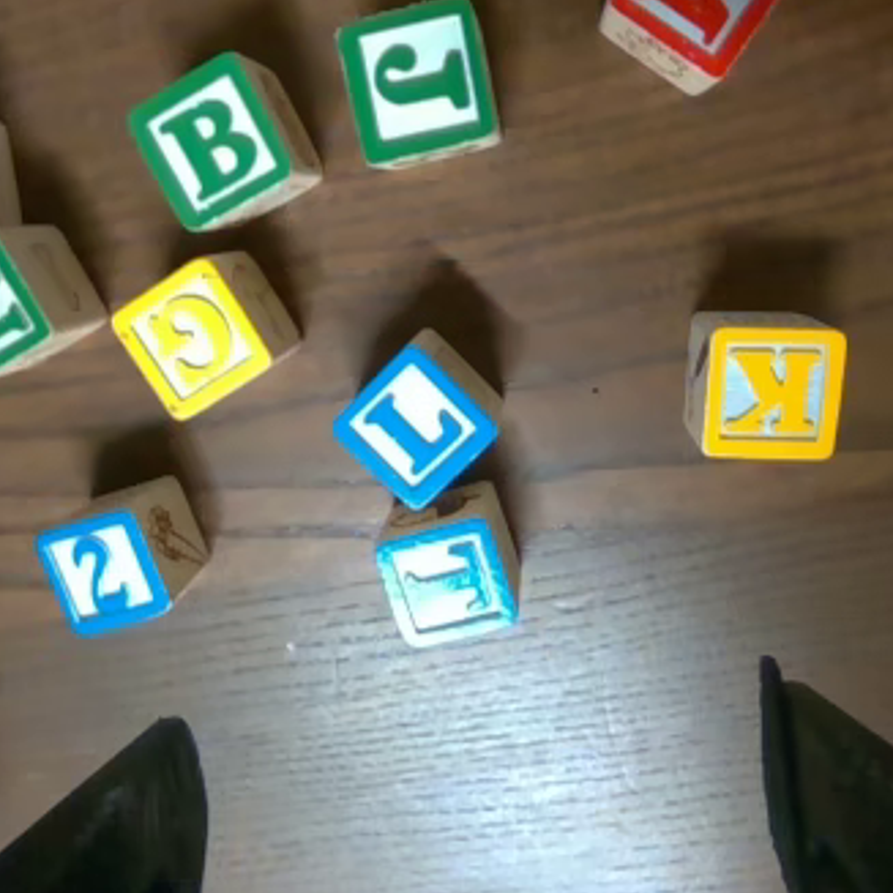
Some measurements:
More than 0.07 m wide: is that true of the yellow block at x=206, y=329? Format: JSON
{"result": false}
